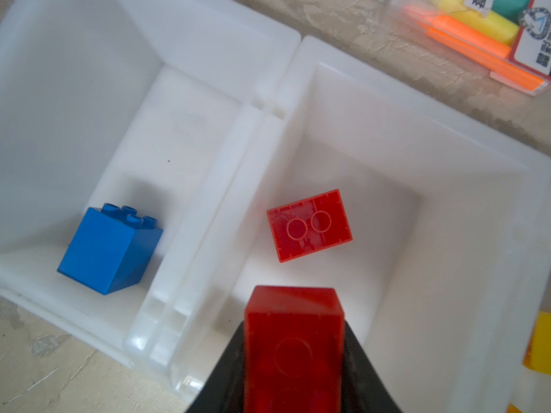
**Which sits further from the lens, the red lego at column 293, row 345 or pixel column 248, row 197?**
pixel column 248, row 197

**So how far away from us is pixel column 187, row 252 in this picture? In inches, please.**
3.9 in

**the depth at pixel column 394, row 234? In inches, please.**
6.6 in

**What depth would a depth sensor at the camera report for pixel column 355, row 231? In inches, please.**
6.6 in

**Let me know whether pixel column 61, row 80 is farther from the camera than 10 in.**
no

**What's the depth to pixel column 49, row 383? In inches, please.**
7.0 in

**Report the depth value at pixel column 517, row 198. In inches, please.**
3.6 in

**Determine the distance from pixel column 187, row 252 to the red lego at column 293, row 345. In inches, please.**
2.1 in

